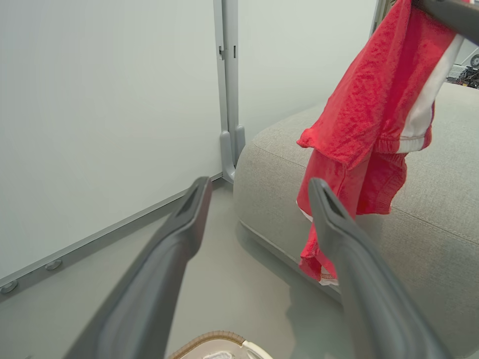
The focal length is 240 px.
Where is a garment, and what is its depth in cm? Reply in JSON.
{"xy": [370, 127], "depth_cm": 21.9}
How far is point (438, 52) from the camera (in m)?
0.195
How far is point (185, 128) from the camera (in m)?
0.722
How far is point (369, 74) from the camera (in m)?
0.211
